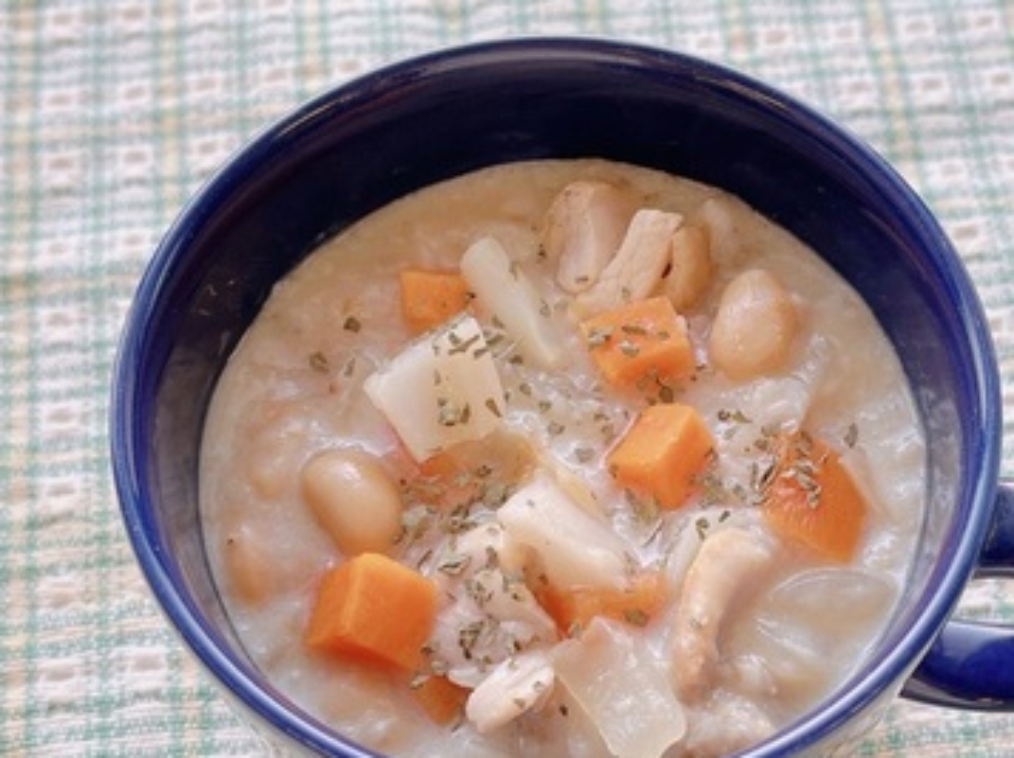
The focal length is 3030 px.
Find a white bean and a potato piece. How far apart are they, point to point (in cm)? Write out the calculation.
White bean: pixel (754, 325), depth ≈ 39.3 cm
Potato piece: pixel (623, 694), depth ≈ 36.5 cm
Difference in the image plane ≈ 4.9 cm
Depth difference = 39.3 - 36.5 = 2.8 cm
Total distance = sqrt(difference in the image plane^2 + depth difference^2) = sqrt(4.9^2 + 2.8^2) = 5.6 cm
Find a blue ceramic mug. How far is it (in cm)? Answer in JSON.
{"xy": [793, 194], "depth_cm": 39.9}
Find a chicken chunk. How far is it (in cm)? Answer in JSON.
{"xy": [711, 603], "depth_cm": 37.0}
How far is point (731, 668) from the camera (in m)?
0.373
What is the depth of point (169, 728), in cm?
42.0
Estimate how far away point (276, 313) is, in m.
0.401
